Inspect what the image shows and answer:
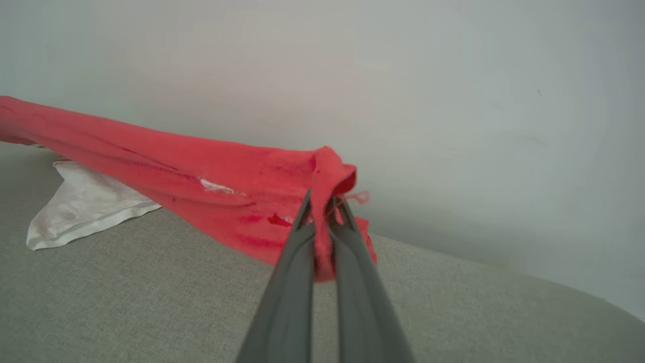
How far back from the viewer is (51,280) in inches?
7.69

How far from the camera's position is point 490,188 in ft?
1.060

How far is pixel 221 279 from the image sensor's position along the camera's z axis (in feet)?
0.700

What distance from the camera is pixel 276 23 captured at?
24.2cm

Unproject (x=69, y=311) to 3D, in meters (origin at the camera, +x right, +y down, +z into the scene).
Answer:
(-0.198, 0.104, 0.182)

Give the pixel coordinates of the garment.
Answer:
(176, 171)

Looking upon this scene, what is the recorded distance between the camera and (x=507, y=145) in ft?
0.901

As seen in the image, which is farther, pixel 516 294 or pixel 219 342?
pixel 516 294

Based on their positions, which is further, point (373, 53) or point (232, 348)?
point (373, 53)

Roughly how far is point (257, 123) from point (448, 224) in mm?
335

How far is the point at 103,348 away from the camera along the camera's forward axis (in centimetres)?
16.9

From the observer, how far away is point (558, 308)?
0.231 metres

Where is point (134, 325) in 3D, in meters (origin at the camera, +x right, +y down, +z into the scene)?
(-0.142, 0.112, 0.181)

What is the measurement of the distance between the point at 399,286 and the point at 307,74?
23.8 centimetres

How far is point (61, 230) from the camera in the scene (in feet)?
0.752

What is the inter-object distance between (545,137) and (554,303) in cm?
17.1

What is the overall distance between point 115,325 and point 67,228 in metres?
0.123

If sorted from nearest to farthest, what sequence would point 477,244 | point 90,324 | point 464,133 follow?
point 90,324, point 464,133, point 477,244
